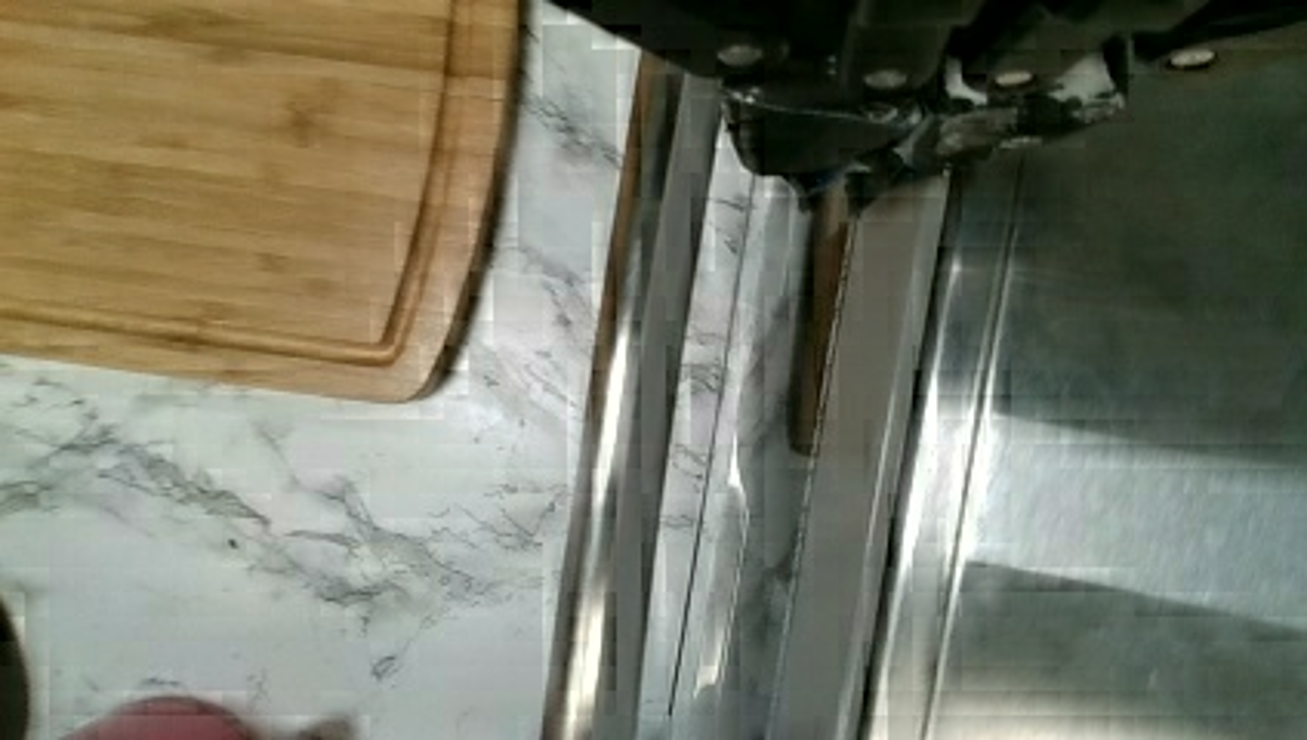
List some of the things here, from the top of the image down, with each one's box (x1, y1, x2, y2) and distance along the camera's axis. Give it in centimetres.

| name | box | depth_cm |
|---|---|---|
| wooden cutting board | [0, 0, 518, 401] | 38.2 |
| stainless steel sink | [549, 40, 1307, 740] | 20.0 |

